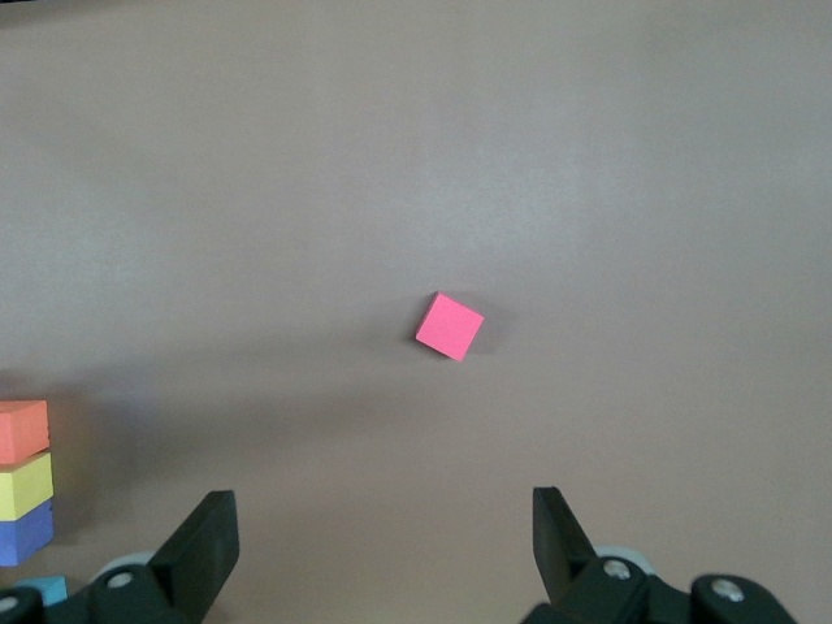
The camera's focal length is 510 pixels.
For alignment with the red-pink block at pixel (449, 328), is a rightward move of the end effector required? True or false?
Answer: true
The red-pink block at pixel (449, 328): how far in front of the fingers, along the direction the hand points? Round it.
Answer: around 0.42 m
